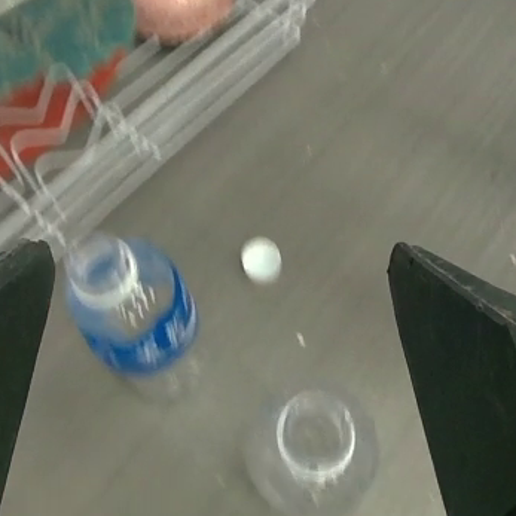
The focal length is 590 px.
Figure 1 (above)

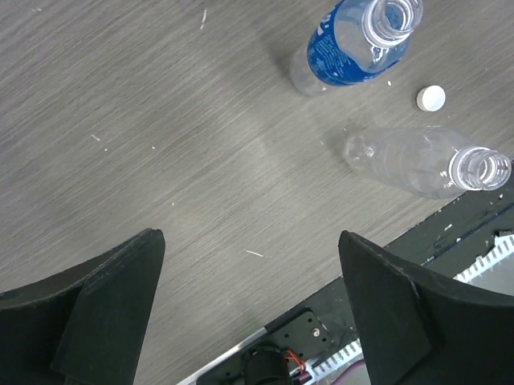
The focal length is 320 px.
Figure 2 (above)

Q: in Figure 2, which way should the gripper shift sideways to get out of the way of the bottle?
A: left
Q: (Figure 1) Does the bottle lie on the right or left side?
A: left
